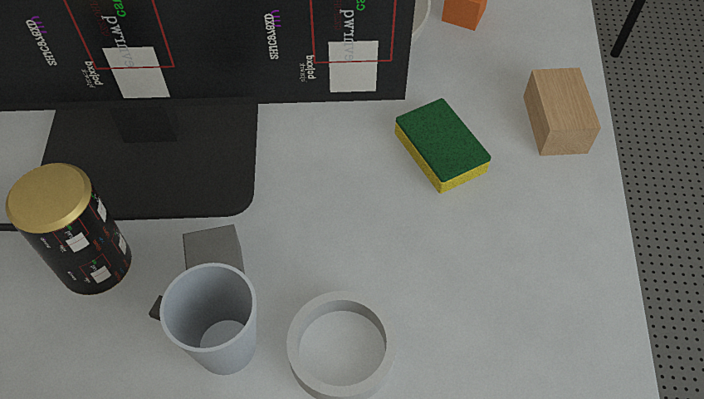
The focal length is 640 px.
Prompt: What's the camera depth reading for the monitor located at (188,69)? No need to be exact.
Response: It's about 576 mm away.

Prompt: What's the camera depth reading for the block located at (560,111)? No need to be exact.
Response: It's about 658 mm away.

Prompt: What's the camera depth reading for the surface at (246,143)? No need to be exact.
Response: It's about 676 mm away.

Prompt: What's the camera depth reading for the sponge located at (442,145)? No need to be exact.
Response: It's about 653 mm away.

